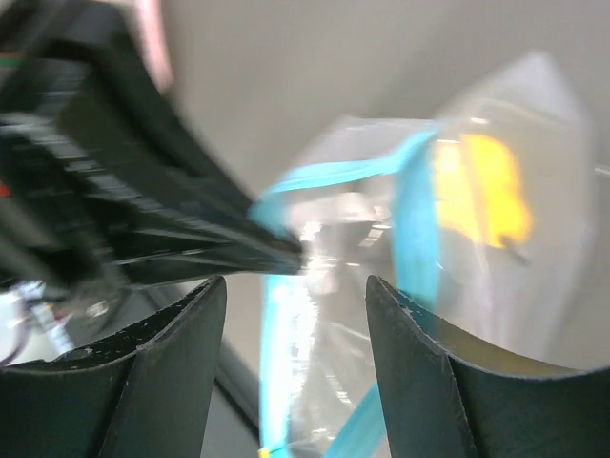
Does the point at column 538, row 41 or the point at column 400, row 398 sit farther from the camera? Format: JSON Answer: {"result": "point at column 538, row 41"}
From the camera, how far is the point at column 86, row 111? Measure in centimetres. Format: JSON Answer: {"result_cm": 9.5}
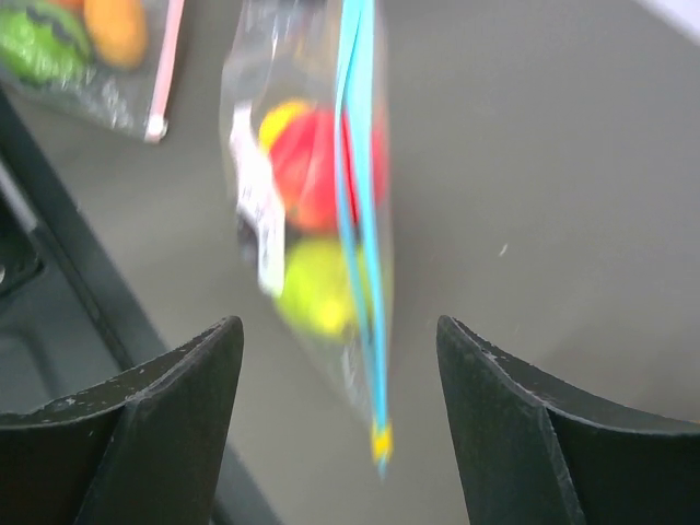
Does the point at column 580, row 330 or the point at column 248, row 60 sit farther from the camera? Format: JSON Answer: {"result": "point at column 248, row 60"}
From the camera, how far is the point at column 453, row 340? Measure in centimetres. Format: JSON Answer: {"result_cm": 12.6}
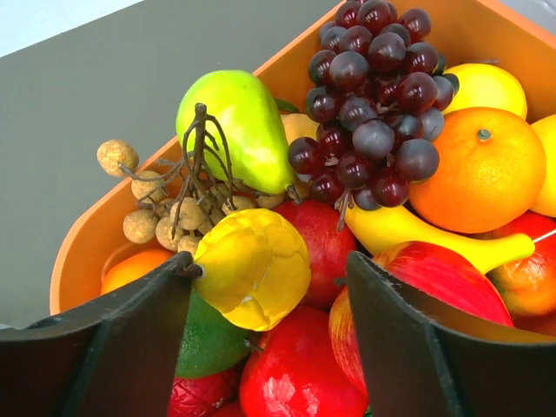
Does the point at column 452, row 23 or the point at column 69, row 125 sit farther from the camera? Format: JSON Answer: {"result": "point at column 69, row 125"}
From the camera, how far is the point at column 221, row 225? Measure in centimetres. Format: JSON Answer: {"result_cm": 16.3}
